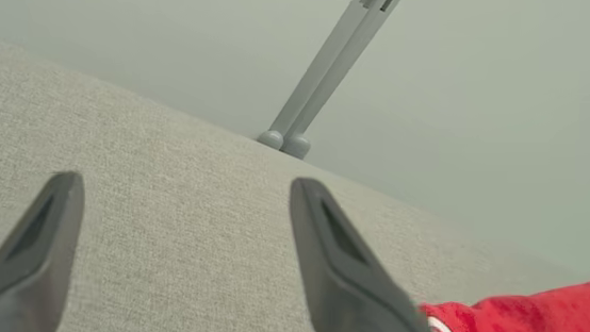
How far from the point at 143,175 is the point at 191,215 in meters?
0.042

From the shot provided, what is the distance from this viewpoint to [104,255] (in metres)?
0.256

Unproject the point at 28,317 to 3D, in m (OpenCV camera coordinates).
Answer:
(-0.038, 0.022, 0.069)

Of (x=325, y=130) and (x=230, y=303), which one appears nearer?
(x=230, y=303)

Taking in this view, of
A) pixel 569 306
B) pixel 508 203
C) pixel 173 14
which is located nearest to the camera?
pixel 569 306

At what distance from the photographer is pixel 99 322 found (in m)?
0.226

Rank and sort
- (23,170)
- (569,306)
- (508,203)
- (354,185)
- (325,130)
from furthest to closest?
1. (508,203)
2. (325,130)
3. (354,185)
4. (569,306)
5. (23,170)

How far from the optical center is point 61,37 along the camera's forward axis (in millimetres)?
650

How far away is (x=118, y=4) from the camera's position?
646mm

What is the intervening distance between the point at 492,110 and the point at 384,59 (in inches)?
8.09

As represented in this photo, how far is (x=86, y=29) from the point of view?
0.653 metres

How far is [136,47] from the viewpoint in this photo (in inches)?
26.94

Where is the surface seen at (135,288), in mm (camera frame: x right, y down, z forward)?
(-79, 62, 252)

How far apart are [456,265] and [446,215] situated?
1.771 feet

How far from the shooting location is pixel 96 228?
0.267 metres

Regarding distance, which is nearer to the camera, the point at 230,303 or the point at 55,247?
the point at 55,247

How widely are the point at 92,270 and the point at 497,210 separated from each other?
35.11 inches

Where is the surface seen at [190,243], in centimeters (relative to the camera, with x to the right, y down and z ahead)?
(-6.1, 4.5, 30.1)

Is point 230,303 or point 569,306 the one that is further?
point 569,306

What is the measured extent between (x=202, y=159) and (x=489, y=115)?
621 mm

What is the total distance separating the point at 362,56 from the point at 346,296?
0.731m

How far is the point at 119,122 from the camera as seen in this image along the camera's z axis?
0.364 m

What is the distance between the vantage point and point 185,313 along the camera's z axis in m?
0.259
